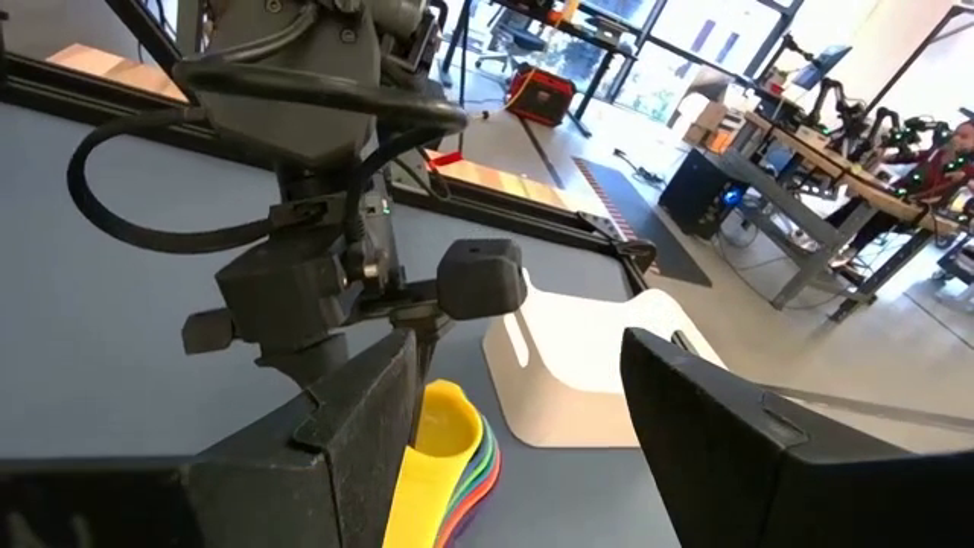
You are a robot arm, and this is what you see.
### does the gripper need to shift left to line up with the yellow cup at pixel (x=451, y=426)
Yes or no?
yes

### In the gripper's own coordinates, how far up or down is the yellow cup at pixel (x=451, y=426) from its approach axis, in centimetres? Just the number. Count up as positive.
-12.7

### By how much should the gripper move forward to bring its tips level with the yellow cup at pixel (x=451, y=426), in centimetres? Just the number.
13.8

